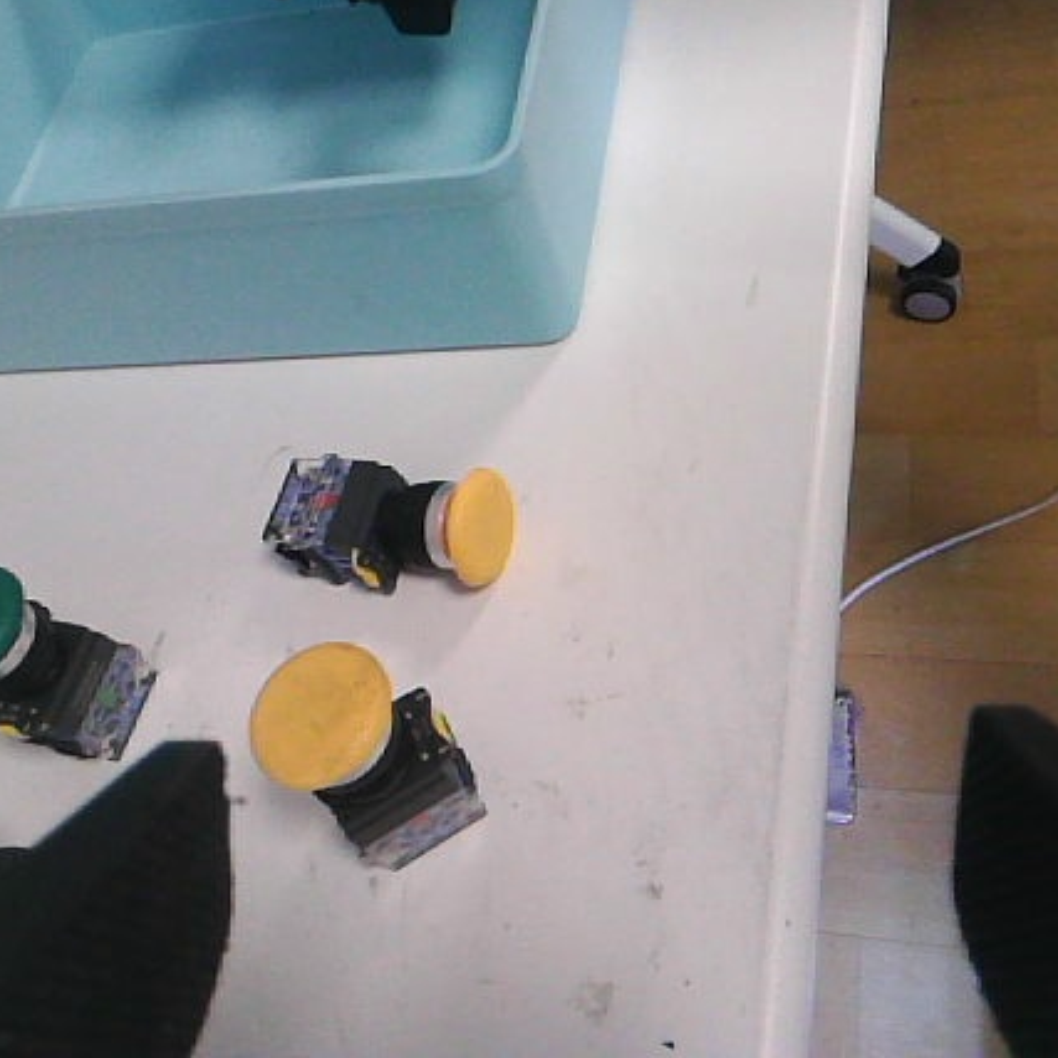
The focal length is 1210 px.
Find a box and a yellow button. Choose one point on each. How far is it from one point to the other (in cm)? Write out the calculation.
Box: pixel (117, 154), depth ≈ 55.8 cm
Yellow button: pixel (320, 712), depth ≈ 30.9 cm
Gap across the image ≈ 24.8 cm
Depth gap = 55.8 − 30.9 = 24.9 cm
Distance = √(gap across the image² + depth gap²) = √(24.8² + 24.9²) = 35.1 cm
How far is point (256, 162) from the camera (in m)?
0.533
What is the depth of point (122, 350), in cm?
47.9
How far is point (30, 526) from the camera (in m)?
0.460
